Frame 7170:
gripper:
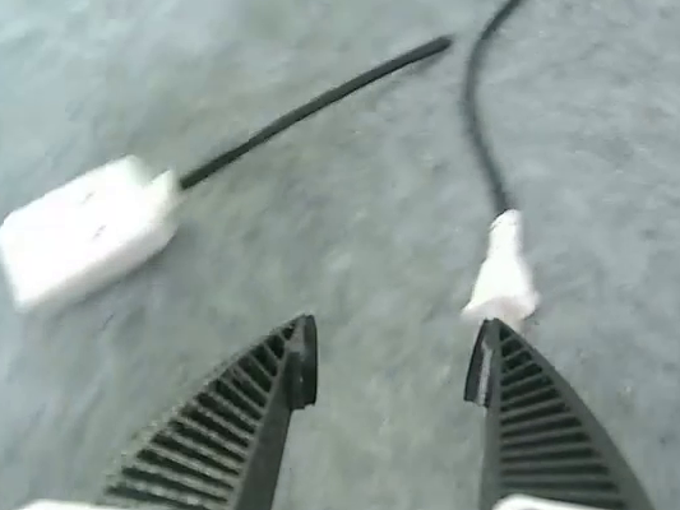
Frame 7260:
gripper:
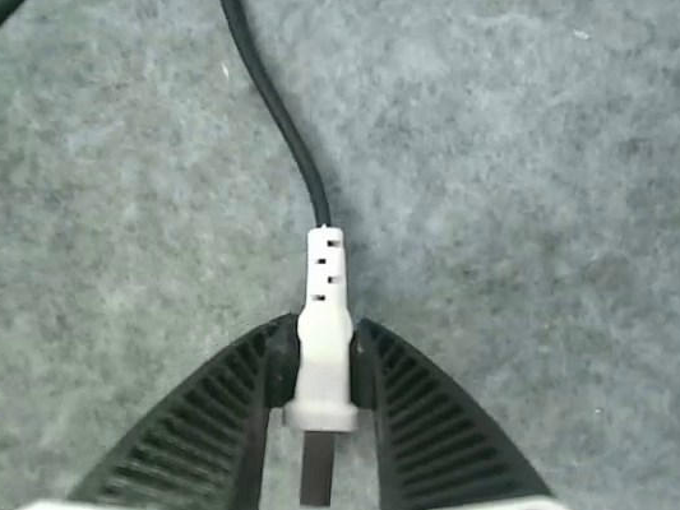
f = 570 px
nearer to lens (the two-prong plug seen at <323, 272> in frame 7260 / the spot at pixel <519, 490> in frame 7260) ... the spot at pixel <519, 490> in frame 7260
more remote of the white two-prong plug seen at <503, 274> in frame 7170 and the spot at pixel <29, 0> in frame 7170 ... the spot at pixel <29, 0> in frame 7170
